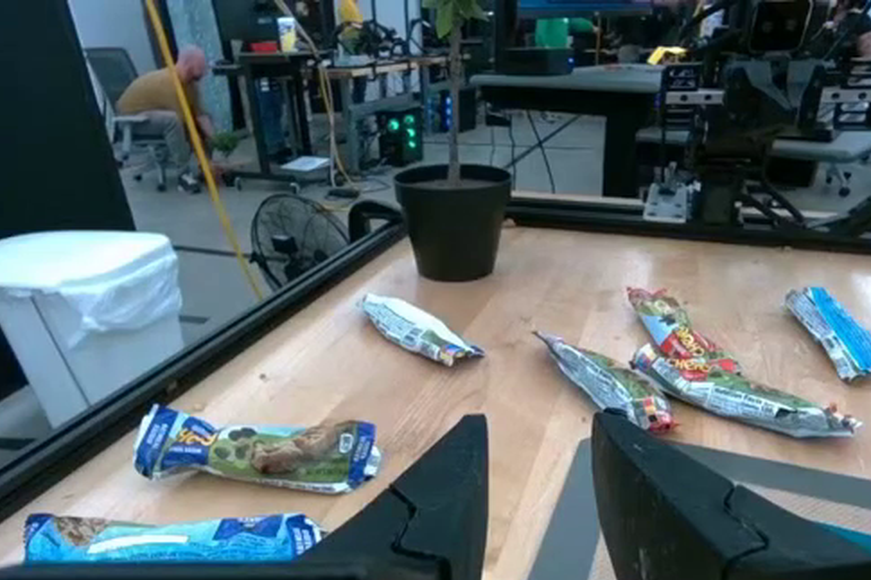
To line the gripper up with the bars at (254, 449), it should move 13.6 cm to the left and 11.5 cm down.
